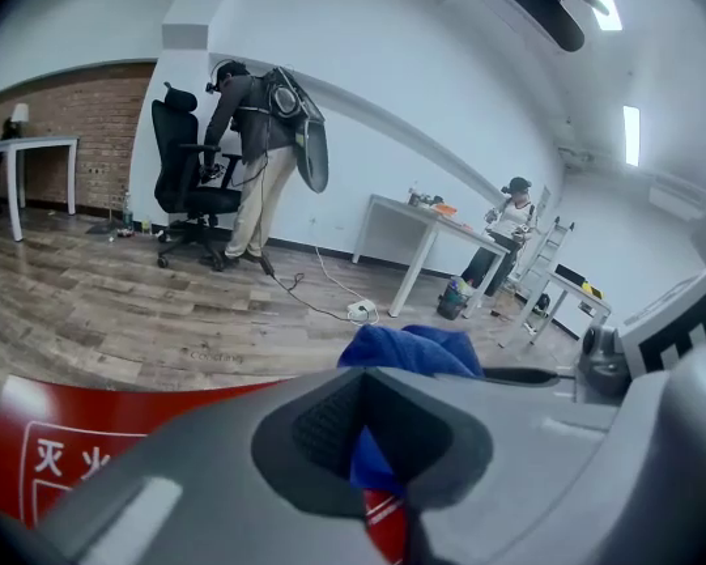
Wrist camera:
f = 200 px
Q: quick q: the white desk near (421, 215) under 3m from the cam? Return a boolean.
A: true
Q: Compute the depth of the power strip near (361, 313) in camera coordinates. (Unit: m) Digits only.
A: 1.23
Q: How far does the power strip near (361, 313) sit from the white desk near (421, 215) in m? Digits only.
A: 0.72
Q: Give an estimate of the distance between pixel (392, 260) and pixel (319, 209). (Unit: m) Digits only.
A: 1.03
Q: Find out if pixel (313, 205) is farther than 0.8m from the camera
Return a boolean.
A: true
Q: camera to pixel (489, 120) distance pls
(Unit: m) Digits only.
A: 1.53
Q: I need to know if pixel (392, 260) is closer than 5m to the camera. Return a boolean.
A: true
